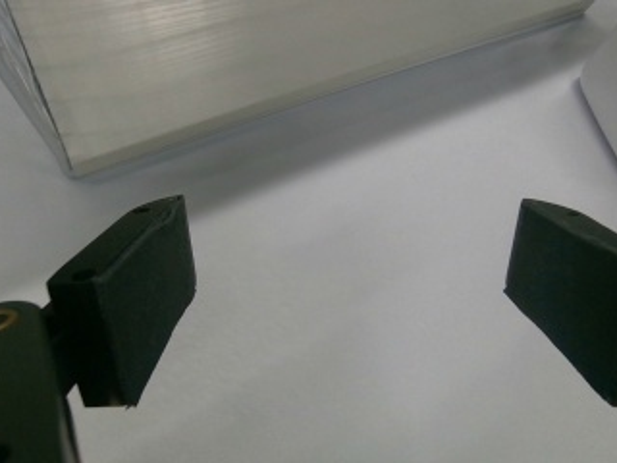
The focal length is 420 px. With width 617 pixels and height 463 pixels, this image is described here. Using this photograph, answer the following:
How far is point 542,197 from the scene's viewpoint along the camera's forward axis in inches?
9.53

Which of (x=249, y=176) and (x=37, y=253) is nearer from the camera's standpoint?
(x=37, y=253)

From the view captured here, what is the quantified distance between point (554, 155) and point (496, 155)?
0.04 m

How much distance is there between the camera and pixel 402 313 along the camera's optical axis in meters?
0.20

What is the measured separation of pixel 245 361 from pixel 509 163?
19.3cm

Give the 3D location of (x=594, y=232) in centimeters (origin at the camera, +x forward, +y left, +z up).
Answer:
(8.2, -5.8, 0.0)

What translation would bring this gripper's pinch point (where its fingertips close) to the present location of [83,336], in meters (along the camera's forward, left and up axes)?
(-0.035, 0.047, -0.023)

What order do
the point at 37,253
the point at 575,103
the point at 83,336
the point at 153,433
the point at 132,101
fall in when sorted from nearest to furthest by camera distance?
the point at 83,336, the point at 153,433, the point at 37,253, the point at 132,101, the point at 575,103

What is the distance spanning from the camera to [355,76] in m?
0.25

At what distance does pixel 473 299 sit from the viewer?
206 millimetres

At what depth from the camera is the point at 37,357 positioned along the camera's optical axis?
0.199 ft

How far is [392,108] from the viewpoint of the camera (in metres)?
0.26

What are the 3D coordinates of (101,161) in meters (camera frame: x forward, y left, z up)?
(0.207, 0.101, 0.034)

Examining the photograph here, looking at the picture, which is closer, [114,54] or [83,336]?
[83,336]

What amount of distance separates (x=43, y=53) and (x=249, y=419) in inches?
8.63

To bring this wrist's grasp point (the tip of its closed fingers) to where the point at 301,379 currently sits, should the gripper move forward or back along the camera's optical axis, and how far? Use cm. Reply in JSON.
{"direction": "forward", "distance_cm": 7.2}

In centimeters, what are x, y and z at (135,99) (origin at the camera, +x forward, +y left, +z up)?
(22.3, 9.0, 6.9)

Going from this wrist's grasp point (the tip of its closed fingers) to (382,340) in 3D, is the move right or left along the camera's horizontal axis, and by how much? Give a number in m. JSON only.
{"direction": "right", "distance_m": 0.026}

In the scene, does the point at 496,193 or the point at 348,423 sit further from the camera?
the point at 496,193

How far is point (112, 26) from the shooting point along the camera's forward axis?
246 millimetres

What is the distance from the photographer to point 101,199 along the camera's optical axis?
0.21 metres

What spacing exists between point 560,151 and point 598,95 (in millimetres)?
49

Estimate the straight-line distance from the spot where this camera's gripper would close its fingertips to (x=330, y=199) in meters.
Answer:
0.12

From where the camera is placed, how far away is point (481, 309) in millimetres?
204

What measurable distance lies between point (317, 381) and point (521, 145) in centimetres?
19.4

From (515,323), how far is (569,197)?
0.312 ft

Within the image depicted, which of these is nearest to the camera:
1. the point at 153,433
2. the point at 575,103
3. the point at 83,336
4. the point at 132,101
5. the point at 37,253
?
the point at 83,336
